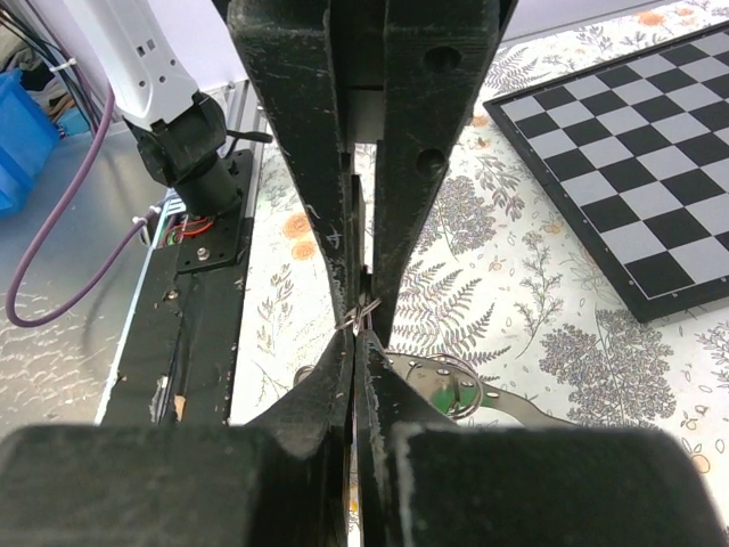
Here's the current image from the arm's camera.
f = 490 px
(1) Point (474, 315) is how far from the camera?
A) 90.7 cm
B) 61.0 cm
C) 41.1 cm
D) 134.7 cm
Solution: C) 41.1 cm
(2) Which is more close to camera, point (674, 264) or point (480, 39)?
A) point (674, 264)
B) point (480, 39)
Solution: B) point (480, 39)
(3) In this picture, how far from the camera is point (76, 168)?
A) 37.2 cm
B) 74.6 cm
Solution: B) 74.6 cm
